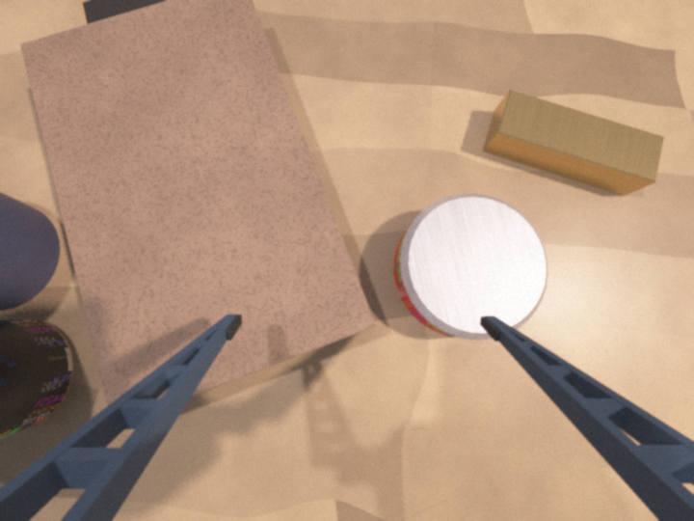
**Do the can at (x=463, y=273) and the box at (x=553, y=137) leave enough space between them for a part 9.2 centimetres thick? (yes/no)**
no

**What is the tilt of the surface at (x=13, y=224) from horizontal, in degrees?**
86°

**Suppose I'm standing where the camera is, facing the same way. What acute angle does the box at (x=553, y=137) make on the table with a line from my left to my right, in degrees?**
19°

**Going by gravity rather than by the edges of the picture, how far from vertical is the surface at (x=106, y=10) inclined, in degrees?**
90°

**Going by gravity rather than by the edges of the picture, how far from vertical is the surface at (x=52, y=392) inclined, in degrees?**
0°

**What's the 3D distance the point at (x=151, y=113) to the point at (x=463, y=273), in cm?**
20.0 centimetres

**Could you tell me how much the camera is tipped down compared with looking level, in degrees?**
80°

